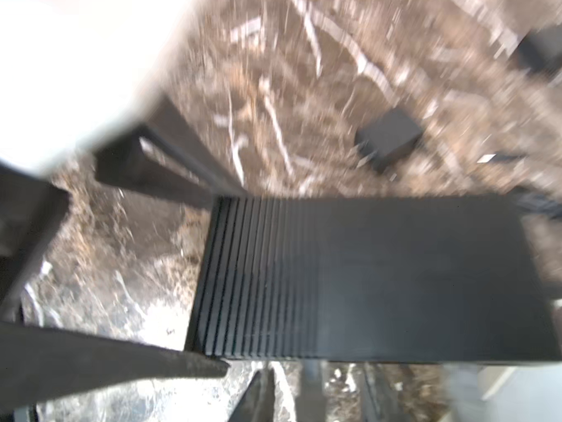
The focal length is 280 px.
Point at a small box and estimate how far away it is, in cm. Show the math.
Location: (385, 140)
Endpoints: (362, 155), (414, 121)
Size in the image = √((414 − 362)² + (155 − 121)²) = 62 px
Real size ≈ 5.1 cm
Depth = focal length × real size / size in the image = 280 × 5.1 / 62 = 23.0 cm
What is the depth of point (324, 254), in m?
0.12
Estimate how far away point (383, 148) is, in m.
0.23
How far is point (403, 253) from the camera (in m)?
0.12
